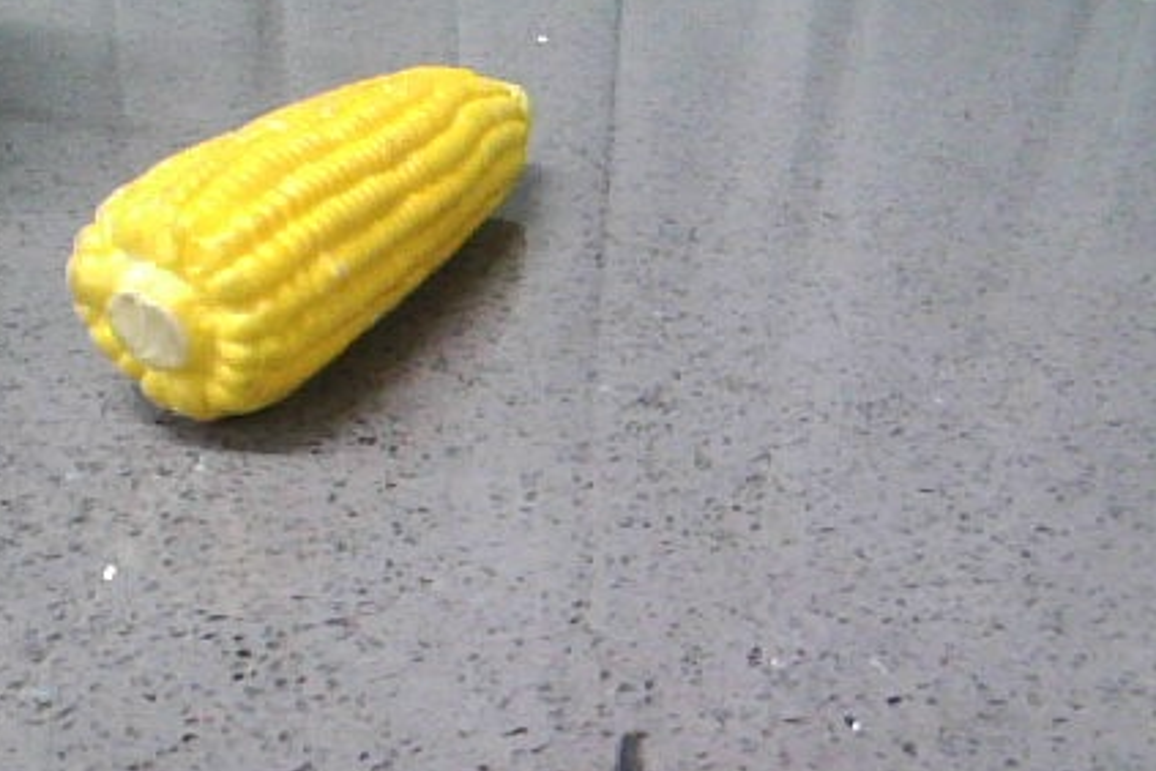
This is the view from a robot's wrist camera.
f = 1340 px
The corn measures 0.047 m across.
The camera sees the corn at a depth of 0.250 m.
